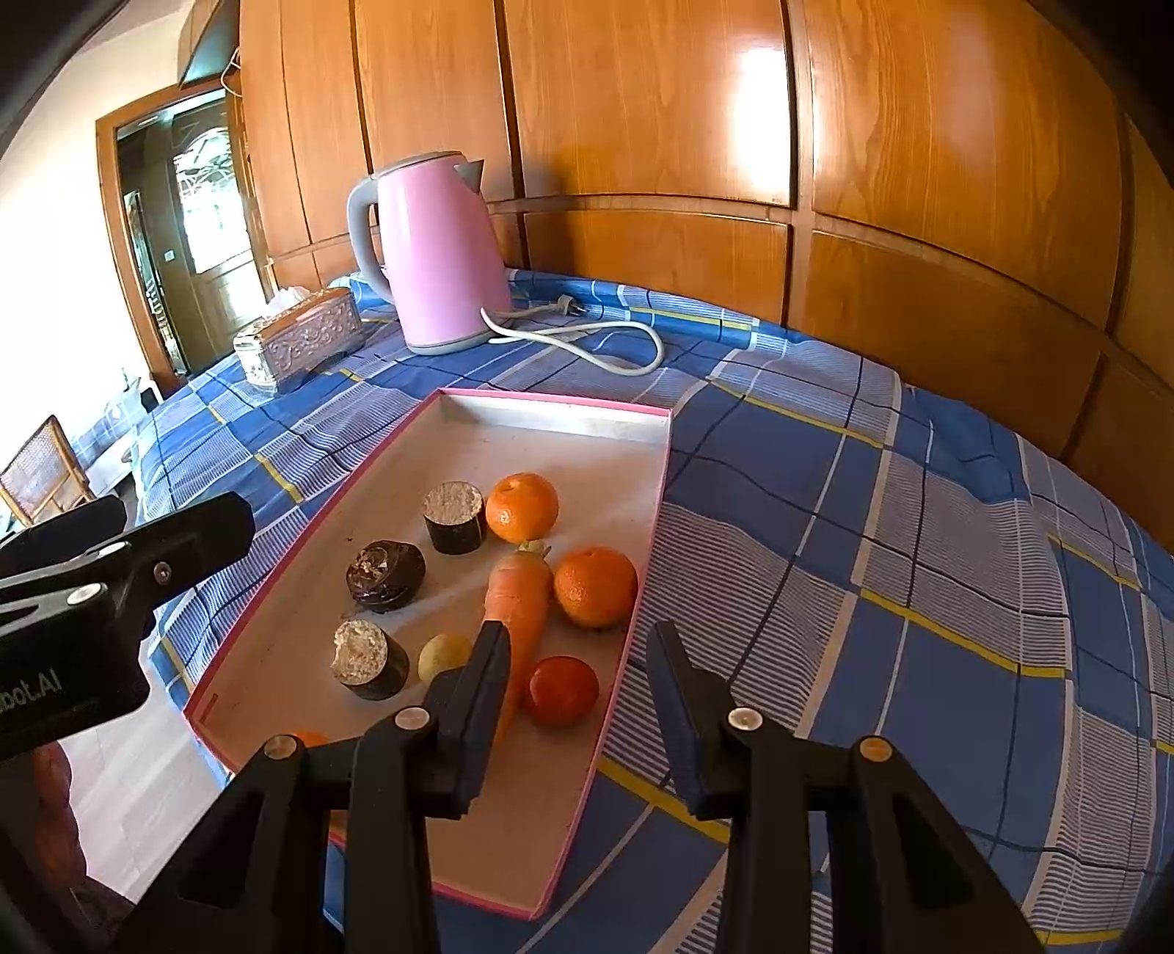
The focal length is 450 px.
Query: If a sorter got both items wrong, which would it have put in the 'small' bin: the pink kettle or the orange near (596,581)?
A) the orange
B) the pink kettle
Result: B
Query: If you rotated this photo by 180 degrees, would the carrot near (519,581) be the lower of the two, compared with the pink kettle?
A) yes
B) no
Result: B
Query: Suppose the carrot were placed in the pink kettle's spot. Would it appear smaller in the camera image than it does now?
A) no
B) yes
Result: B
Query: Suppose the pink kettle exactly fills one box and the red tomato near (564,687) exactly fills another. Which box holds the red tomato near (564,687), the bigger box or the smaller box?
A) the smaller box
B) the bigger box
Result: A
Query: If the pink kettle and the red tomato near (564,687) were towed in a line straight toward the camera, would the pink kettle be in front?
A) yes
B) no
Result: B
